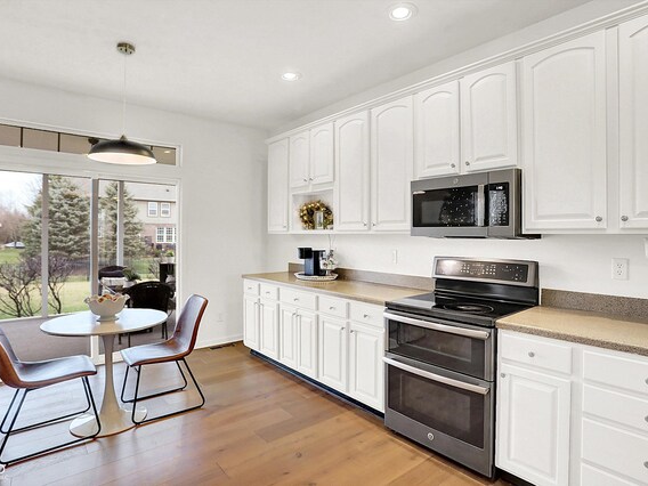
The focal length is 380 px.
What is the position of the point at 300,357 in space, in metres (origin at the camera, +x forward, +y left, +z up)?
(3.48, 0.21, -1.04)

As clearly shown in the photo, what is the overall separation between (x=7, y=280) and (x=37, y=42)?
2.13 meters

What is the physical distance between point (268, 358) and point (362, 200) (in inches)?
78.6

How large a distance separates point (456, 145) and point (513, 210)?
0.62 meters

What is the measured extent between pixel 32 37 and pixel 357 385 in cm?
343

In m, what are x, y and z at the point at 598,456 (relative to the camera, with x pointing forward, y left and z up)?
(1.70, -1.25, -0.97)

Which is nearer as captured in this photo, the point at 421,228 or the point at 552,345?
the point at 552,345

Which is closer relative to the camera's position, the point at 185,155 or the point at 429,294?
the point at 429,294

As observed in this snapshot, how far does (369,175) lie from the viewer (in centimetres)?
327

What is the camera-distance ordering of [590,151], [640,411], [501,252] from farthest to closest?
[501,252] → [590,151] → [640,411]

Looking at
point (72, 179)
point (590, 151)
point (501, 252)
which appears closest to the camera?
point (590, 151)

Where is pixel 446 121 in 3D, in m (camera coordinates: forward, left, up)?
(2.65, -0.86, 0.85)

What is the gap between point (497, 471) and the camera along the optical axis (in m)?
2.11

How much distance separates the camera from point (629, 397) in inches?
63.5

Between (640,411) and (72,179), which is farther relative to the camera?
(72,179)

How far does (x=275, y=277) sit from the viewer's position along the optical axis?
4.08 metres

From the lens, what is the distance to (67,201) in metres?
3.91

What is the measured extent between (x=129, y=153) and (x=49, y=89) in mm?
1791

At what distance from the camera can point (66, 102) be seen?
3.79m

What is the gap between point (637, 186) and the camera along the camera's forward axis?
1837 mm

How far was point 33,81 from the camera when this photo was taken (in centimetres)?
356

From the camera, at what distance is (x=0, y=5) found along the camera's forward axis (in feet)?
7.87

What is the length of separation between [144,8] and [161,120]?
6.66 feet
